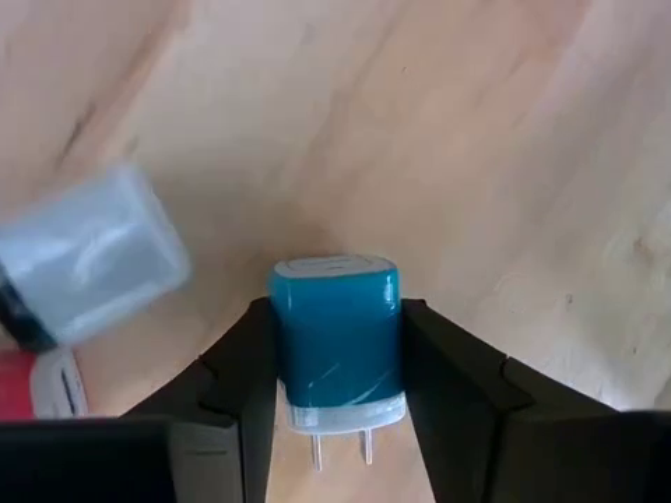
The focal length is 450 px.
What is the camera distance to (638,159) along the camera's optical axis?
0.141 metres

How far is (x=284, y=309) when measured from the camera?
0.095 meters

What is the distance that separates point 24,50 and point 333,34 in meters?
0.077

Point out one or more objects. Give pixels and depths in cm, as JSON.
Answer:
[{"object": "white charger", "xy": [77, 273], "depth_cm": 8.8}, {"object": "teal plug-in charger", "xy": [333, 340], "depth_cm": 9.6}]

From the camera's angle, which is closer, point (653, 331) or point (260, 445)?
point (260, 445)

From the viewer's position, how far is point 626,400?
149 mm

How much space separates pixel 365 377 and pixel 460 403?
0.089 feet

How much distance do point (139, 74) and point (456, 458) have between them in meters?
0.111

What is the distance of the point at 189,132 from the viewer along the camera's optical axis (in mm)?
115

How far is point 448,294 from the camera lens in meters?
0.134

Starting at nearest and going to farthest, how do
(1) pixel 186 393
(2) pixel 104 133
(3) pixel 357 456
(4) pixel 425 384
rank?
(1) pixel 186 393 < (4) pixel 425 384 < (2) pixel 104 133 < (3) pixel 357 456

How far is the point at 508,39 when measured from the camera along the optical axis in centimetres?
12.9

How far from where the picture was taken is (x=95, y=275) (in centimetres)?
8.9

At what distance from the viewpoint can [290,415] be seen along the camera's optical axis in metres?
0.101

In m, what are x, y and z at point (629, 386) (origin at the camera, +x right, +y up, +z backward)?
(0.092, -0.043, -0.149)

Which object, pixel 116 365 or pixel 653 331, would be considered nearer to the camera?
pixel 116 365

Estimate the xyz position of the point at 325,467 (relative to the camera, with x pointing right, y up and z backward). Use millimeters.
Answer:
(-3, -63, -132)

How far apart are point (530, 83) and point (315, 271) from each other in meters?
0.086
